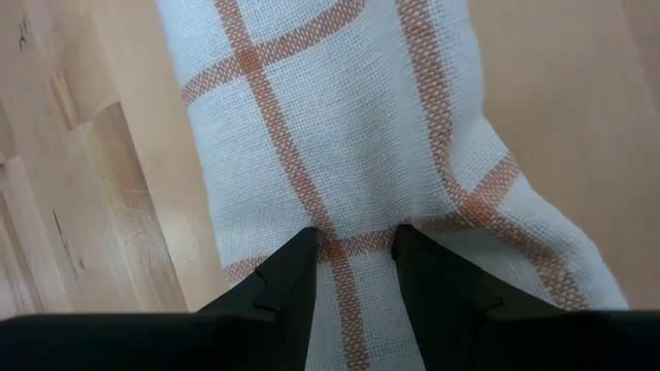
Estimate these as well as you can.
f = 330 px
In your own frame, how far and which ways do you need to move to touch the cloth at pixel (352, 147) (cm)? Round it. Digits only. Count right and down and forward as positive.

0, -3, 1

